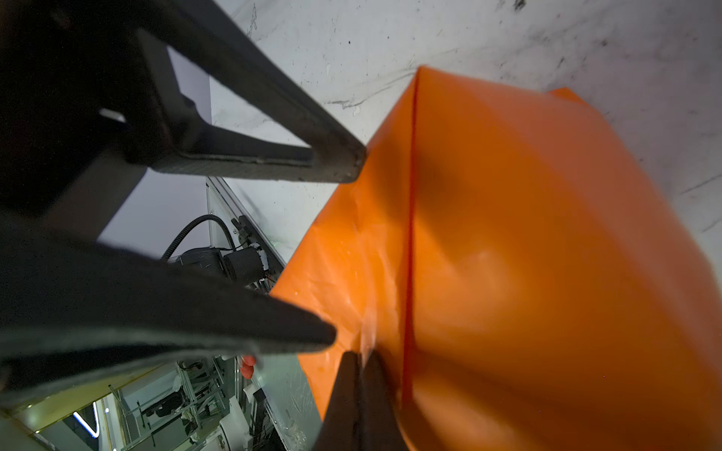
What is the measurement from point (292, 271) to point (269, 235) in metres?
0.354

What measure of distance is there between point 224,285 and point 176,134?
0.067 meters

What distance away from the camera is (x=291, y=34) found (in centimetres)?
28.5

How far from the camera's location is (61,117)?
0.070 metres

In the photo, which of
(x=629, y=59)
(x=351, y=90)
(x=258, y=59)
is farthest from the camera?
(x=351, y=90)

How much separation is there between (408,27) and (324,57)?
10.1cm

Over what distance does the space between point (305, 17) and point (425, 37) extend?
152 mm

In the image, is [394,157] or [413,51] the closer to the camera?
[394,157]

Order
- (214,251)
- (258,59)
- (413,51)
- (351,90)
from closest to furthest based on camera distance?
1. (258,59)
2. (413,51)
3. (351,90)
4. (214,251)

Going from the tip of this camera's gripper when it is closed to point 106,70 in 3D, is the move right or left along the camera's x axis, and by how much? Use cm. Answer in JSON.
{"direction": "left", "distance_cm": 6.5}

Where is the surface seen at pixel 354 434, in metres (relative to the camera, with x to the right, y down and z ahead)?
(-0.001, 0.049, 0.062)

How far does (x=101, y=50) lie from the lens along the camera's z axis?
2.45 inches

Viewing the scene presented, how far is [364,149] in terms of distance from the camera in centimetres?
7.5

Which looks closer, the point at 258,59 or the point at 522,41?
the point at 258,59

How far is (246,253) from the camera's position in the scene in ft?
1.448

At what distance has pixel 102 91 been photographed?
0.074 meters

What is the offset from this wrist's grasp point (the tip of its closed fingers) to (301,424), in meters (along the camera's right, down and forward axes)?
(-0.124, 0.380, 0.471)

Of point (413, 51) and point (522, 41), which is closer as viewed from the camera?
point (522, 41)

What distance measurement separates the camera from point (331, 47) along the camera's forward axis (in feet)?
0.812

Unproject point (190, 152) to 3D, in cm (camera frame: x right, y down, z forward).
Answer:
(-5.8, -2.1, 8.8)

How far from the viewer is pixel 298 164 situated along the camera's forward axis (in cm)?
8.2

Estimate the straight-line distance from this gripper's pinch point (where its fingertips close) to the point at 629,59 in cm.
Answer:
17.8

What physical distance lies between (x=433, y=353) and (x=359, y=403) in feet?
0.079

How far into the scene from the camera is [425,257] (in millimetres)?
67

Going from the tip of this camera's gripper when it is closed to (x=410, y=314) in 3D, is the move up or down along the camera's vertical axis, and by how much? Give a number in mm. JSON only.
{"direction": "up", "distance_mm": 25}

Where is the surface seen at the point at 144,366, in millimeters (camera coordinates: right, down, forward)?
(-44, 29, 52)
